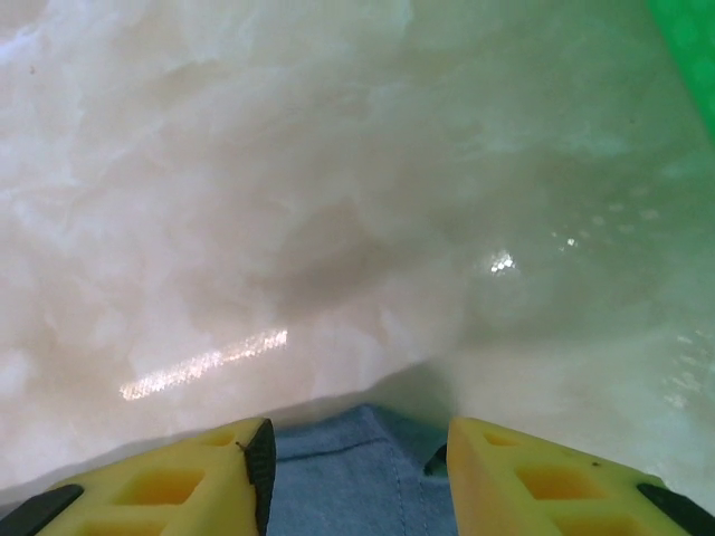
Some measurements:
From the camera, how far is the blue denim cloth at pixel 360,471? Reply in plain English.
Close to 12.0 centimetres.
